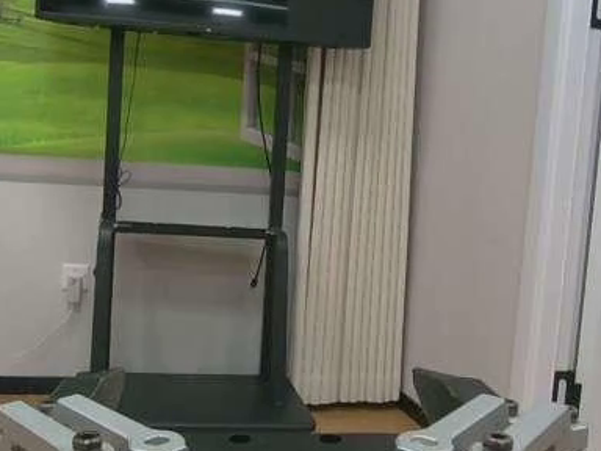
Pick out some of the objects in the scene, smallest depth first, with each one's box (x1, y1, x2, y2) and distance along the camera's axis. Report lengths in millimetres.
black door hinge: [552, 370, 582, 409], 1456 mm
black tv stand: [91, 27, 313, 431], 1839 mm
white power plug: [61, 263, 91, 307], 1986 mm

